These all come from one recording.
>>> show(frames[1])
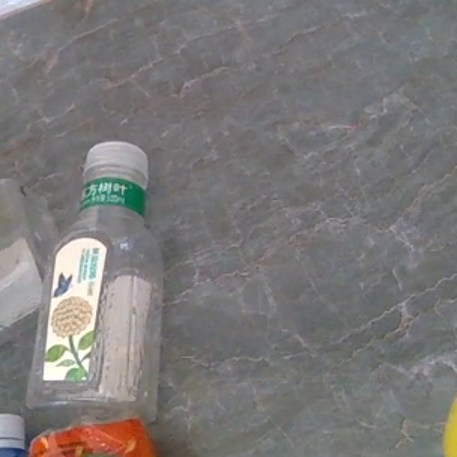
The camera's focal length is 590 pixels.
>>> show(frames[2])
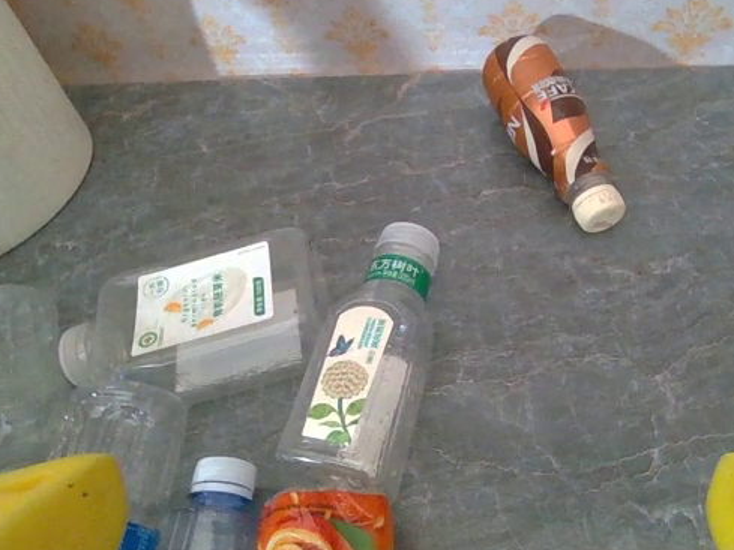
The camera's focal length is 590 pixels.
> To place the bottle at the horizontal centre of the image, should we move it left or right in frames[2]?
left
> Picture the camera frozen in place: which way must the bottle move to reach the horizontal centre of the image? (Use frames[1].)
right
